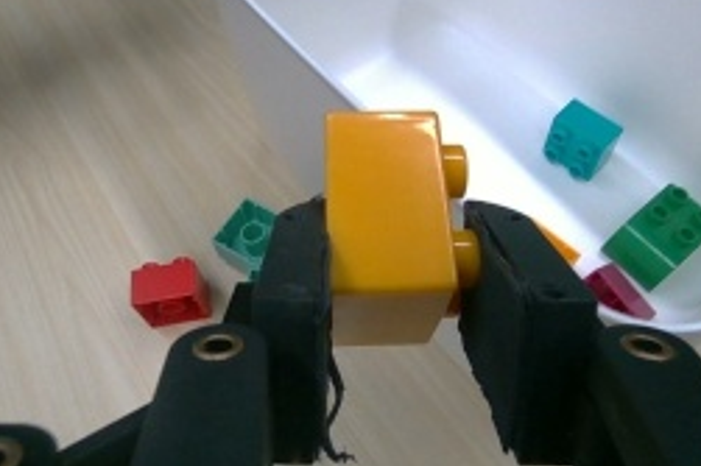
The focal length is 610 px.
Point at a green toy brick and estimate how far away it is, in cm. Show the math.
Position in the image: (674, 224)
Endpoints: (639, 213), (684, 258)
Apparent span = sqrt((684 - 639)**2 + (258 - 213)**2) = 64 px
Real span ~ 3.0 cm
Depth = focal length * real span / apparent span = 610 * 3.0 / 64 = 28.6 cm
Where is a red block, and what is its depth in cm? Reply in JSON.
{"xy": [171, 299], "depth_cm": 29.7}
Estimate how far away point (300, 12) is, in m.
0.337
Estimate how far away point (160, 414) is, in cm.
5.9
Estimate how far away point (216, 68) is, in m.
0.412
